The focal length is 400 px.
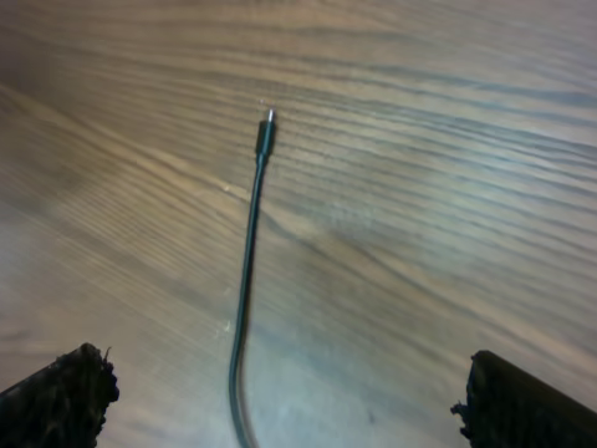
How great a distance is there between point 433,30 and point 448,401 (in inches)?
7.94

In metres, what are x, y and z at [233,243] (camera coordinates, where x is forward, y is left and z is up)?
(0.248, 0.040, -0.012)

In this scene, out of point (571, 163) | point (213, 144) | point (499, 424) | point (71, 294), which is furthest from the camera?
point (71, 294)

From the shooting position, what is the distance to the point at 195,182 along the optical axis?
251mm

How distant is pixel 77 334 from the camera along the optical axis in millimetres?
280

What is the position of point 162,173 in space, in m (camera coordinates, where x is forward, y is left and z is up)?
(0.257, 0.087, 0.032)

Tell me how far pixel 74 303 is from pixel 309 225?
177 mm

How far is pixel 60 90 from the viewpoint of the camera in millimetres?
272

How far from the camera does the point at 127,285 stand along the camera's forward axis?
26.8 cm

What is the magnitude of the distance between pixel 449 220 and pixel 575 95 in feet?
0.283

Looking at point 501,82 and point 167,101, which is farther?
point 167,101

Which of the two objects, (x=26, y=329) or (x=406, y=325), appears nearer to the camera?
(x=406, y=325)

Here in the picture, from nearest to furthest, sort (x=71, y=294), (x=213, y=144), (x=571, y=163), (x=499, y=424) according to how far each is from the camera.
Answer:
(x=499, y=424)
(x=571, y=163)
(x=213, y=144)
(x=71, y=294)

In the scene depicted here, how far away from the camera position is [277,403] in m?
0.247

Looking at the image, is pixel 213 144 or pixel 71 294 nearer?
pixel 213 144

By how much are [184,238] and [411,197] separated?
14.0cm

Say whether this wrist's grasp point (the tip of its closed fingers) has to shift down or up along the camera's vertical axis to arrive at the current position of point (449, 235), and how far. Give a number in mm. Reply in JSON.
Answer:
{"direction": "up", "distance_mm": 28}

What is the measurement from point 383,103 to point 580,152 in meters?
0.101

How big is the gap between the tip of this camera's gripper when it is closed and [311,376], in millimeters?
157

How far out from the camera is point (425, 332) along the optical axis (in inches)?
8.82

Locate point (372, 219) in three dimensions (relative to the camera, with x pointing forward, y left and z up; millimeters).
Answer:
(227, -41, 2)

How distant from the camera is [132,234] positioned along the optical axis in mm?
264

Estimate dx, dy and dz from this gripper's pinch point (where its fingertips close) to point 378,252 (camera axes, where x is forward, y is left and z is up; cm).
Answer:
(13.3, -4.7, 1.9)

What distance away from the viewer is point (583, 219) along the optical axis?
203 mm

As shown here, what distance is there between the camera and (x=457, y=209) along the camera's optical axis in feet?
0.711

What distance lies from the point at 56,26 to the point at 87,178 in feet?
0.348

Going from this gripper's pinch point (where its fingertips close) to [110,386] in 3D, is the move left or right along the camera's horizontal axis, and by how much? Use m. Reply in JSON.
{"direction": "left", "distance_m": 0.043}
